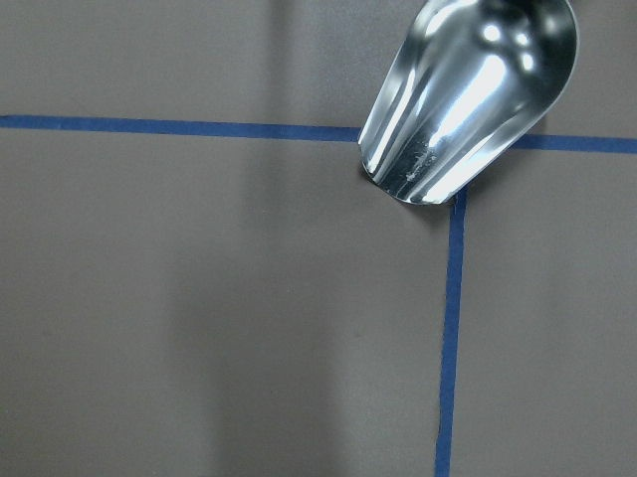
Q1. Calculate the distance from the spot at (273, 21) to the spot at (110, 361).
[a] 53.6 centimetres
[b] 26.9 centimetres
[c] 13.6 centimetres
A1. b

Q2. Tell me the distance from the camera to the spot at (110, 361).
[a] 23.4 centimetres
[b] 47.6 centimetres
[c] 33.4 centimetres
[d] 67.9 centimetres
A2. c

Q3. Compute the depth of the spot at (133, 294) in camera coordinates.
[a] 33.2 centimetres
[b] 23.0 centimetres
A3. a

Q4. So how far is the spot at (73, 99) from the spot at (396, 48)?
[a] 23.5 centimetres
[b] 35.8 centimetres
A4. a

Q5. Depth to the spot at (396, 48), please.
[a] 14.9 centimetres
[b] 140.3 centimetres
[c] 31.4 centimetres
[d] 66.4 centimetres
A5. c

